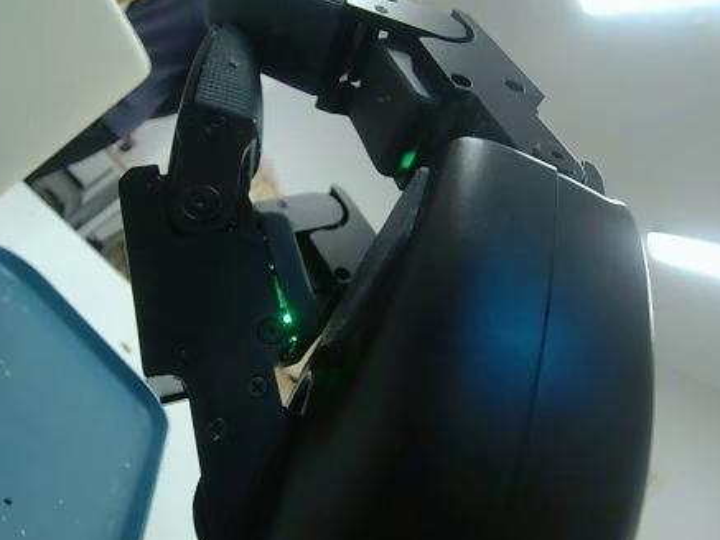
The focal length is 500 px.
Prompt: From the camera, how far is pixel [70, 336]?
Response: It's about 32.1 cm away.

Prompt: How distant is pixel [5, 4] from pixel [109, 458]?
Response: Roughly 22.9 cm in a straight line.

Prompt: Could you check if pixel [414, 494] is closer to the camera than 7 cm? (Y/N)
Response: Y

